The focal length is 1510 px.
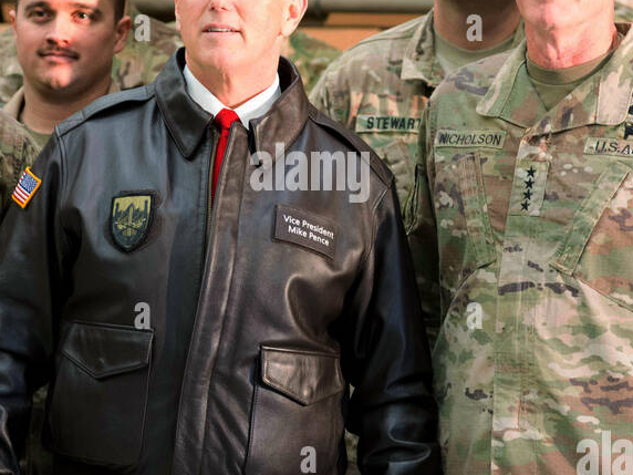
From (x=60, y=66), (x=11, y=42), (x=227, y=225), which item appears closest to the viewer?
(x=227, y=225)

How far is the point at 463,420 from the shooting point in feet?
8.62

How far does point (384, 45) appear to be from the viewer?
11.7 ft

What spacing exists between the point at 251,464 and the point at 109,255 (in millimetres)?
418

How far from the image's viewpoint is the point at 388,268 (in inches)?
103

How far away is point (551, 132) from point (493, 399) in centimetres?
48

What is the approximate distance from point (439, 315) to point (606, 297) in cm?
37

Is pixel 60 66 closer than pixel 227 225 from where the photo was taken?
No

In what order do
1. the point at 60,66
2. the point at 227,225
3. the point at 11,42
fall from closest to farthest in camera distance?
1. the point at 227,225
2. the point at 60,66
3. the point at 11,42

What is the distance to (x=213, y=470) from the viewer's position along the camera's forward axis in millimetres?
2430

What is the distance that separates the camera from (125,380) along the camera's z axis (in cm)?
247

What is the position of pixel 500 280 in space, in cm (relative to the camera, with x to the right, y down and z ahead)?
(32, 8, 263)

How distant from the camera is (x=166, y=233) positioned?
8.19 ft

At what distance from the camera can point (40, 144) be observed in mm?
3410

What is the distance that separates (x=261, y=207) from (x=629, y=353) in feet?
2.20

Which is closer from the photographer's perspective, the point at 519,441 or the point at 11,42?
the point at 519,441

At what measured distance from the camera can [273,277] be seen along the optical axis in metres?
2.50

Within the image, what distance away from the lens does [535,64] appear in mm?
2751

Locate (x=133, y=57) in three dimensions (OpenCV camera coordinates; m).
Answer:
(-0.50, -0.49, 4.10)

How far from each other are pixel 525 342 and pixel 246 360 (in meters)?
0.49

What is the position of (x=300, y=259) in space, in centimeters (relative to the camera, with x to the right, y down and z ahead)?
(-3, 4, 252)

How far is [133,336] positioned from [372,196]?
0.49 metres
